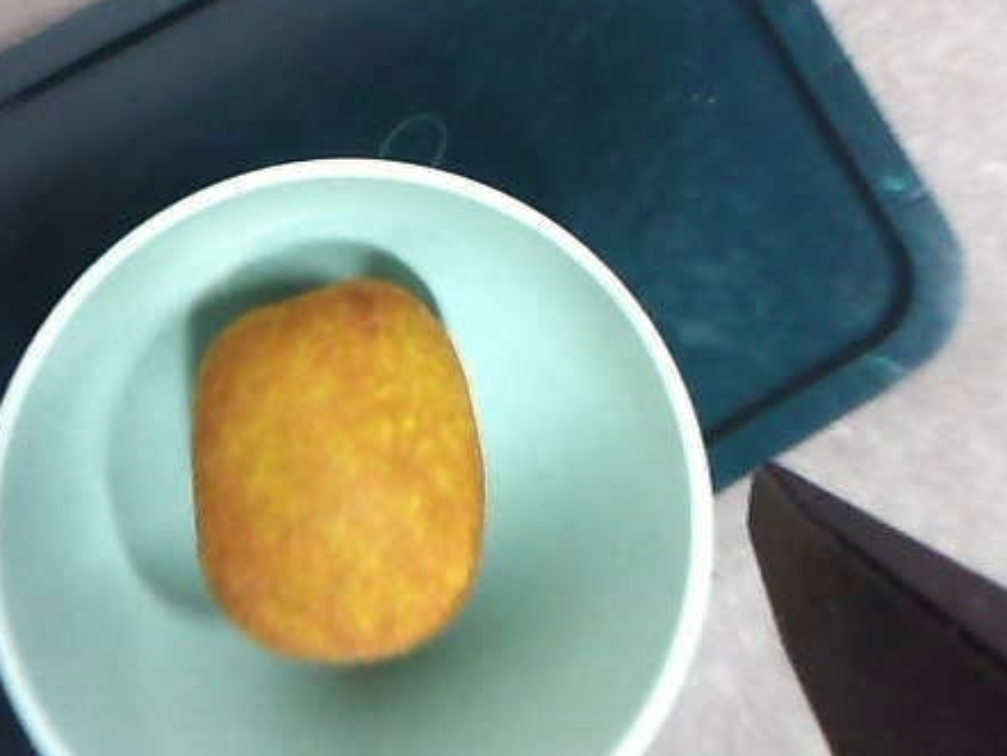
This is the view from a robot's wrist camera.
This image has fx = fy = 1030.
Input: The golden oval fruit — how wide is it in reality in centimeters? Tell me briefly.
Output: The golden oval fruit: about 5.6cm.
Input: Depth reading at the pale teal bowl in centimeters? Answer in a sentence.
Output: That's 19.5cm.
